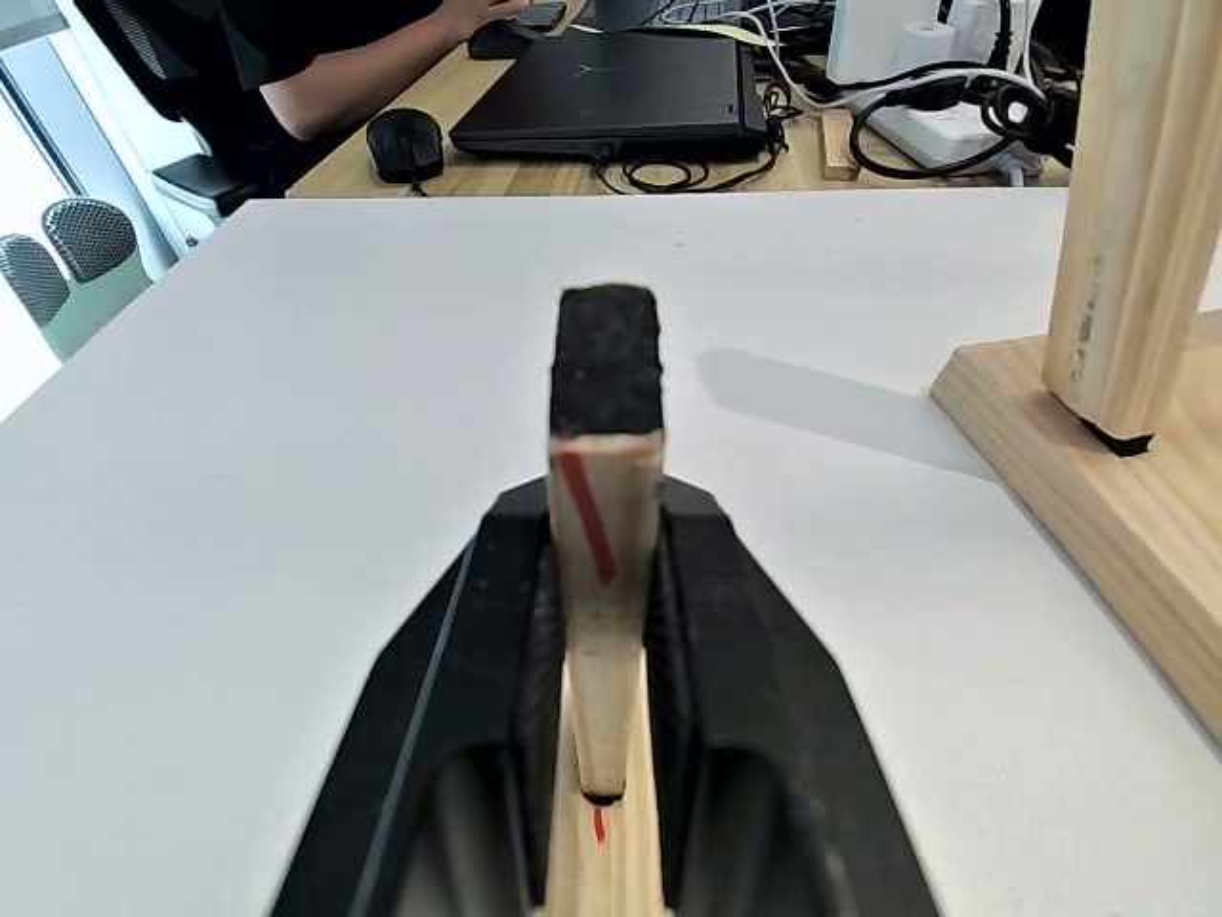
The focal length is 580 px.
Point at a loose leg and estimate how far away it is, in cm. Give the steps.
Pixel: (608, 518)
Edge pixels: (552, 544), (655, 547)
Span in pixels = sqrt((655 - 552)^2 + (547 - 544)^2) = 103 px
Actual span: about 1.3 cm
Depth = focal length * actual span / span in pixels = 580 * 1.3 / 103 = 7.3 cm
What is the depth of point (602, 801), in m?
0.15
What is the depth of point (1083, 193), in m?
0.17
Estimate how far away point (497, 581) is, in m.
0.07
